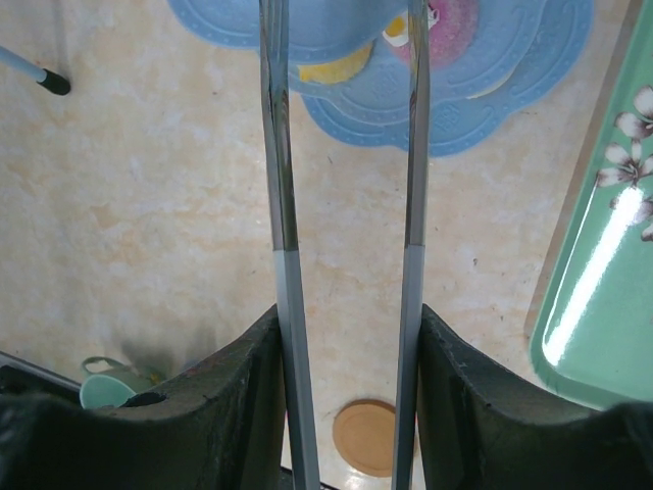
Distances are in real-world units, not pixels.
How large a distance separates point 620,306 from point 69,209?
57.3cm

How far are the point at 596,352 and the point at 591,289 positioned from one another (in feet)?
0.19

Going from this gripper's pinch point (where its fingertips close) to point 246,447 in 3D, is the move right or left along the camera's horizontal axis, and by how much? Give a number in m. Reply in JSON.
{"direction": "left", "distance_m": 0.025}

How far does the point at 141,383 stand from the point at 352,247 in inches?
11.96

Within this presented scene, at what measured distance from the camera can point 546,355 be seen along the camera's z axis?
1.210ft

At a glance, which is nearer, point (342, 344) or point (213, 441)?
point (213, 441)

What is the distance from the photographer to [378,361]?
1.428 ft

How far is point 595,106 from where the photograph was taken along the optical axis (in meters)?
0.31

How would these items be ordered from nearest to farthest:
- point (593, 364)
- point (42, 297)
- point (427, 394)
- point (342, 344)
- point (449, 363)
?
point (449, 363) → point (427, 394) → point (593, 364) → point (342, 344) → point (42, 297)

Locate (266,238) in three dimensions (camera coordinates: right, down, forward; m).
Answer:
(-0.058, -0.006, 0.444)

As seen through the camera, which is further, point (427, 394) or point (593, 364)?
point (593, 364)

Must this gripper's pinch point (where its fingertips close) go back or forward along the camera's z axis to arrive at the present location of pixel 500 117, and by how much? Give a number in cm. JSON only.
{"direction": "forward", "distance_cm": 17.3}

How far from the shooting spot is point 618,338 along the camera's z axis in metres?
0.34

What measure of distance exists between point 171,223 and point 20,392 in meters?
0.37

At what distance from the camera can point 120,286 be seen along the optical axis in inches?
20.98

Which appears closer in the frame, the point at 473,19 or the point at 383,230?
the point at 473,19

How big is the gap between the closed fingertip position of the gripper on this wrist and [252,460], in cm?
6.6

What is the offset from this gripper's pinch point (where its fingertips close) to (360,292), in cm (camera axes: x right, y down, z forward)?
(2.4, 2.4, 27.4)

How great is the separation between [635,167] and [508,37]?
0.16m

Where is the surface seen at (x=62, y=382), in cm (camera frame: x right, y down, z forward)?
(-35.1, 18.4, 61.6)

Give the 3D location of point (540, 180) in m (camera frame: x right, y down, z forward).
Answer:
(0.171, -0.052, 0.338)

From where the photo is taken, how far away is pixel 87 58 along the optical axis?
1.530ft

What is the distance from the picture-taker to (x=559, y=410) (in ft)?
0.20

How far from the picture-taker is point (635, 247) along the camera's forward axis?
321 mm

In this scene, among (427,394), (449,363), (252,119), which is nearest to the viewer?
(449,363)

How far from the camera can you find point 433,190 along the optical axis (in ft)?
1.22

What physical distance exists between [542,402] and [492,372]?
1.8cm
